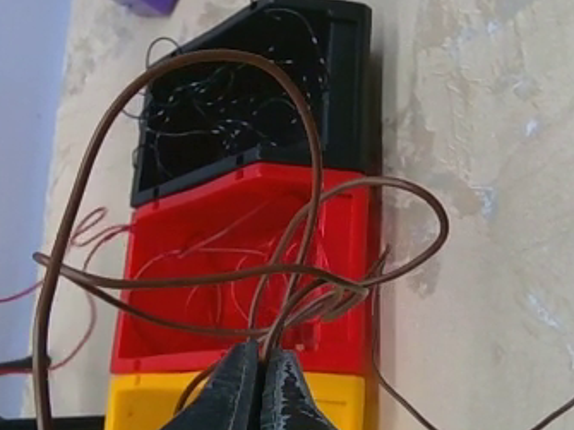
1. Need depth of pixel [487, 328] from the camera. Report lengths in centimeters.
35.1
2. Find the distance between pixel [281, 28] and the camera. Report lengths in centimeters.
45.7
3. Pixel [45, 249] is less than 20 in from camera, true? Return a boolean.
false
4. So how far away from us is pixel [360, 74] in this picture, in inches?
16.9
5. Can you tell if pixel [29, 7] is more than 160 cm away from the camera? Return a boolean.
false
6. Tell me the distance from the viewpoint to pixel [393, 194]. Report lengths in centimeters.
42.3
